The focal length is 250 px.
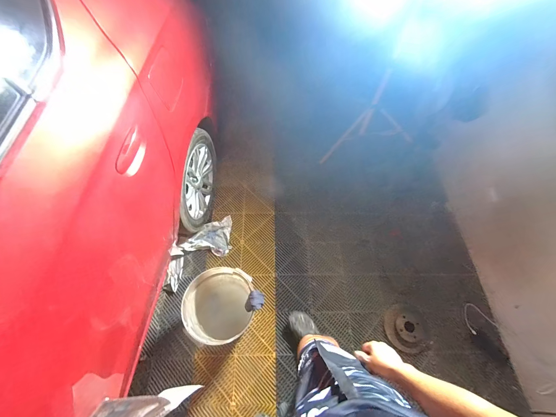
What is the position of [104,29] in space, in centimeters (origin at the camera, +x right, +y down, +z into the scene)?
(-45.3, -46.8, 66.5)

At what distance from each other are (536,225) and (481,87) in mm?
599

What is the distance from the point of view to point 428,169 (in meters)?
1.526

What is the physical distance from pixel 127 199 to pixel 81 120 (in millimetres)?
224

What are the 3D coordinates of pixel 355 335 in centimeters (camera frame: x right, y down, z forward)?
(38.2, 62.6, 125.4)

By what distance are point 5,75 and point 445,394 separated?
3.226ft

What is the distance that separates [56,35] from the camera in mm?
564

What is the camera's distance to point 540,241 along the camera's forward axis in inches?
40.46

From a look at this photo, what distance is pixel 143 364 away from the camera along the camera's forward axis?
3.797 ft

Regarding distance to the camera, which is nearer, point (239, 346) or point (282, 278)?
point (239, 346)

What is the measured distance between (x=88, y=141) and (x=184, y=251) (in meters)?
0.874

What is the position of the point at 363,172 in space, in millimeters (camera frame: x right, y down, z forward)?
(596, -251, 1777)

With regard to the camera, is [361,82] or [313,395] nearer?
[313,395]

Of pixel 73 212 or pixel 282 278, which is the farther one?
pixel 282 278

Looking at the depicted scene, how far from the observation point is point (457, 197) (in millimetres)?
1418

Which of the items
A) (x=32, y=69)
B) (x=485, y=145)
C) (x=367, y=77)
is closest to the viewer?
(x=32, y=69)

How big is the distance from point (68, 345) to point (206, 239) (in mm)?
852

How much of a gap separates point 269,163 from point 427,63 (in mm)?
964

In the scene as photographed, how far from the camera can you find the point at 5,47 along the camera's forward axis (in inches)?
19.28

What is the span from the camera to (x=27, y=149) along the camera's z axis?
50.1 cm

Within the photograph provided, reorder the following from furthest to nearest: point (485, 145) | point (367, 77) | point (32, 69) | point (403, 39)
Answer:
1. point (367, 77)
2. point (403, 39)
3. point (485, 145)
4. point (32, 69)

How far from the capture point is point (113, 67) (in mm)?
675

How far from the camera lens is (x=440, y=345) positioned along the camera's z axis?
1.208 meters
